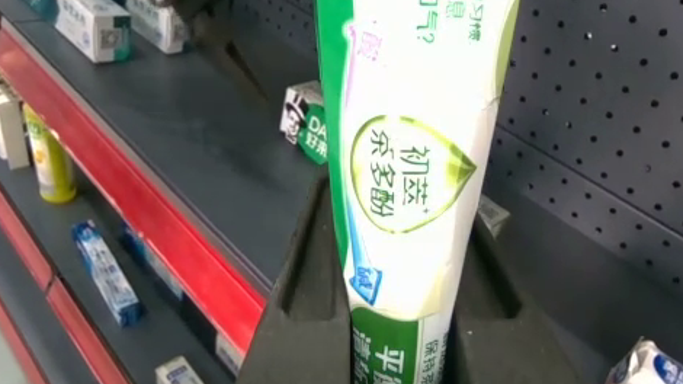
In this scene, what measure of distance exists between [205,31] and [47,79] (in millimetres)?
234

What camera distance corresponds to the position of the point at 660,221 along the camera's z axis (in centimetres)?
40.1

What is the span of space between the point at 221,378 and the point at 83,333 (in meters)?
0.23

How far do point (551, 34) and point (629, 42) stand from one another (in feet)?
0.20

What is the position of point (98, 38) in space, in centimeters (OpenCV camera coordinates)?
(-23.9, -15.1, 46.7)

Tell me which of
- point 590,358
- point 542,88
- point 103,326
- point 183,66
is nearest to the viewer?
point 590,358

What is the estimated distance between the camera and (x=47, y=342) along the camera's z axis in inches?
41.89

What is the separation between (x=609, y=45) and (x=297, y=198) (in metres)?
0.29

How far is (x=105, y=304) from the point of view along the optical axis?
0.74 metres

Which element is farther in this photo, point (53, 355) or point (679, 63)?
point (53, 355)

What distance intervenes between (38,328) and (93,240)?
0.47 meters

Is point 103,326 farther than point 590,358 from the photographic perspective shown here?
Yes

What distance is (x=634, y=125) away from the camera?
387 millimetres

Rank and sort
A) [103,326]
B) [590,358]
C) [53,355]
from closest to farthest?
[590,358]
[103,326]
[53,355]

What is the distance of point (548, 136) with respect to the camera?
440 millimetres

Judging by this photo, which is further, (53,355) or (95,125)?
(53,355)

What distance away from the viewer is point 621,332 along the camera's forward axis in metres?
0.37

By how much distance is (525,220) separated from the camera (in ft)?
1.49

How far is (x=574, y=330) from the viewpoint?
368 mm

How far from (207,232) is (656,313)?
374 millimetres

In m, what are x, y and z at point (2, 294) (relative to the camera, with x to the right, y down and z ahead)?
(-0.832, 0.252, 1.170)

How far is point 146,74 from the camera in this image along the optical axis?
0.49 metres

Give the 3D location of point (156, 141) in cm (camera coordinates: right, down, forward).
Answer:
(-16.1, -4.4, 41.5)
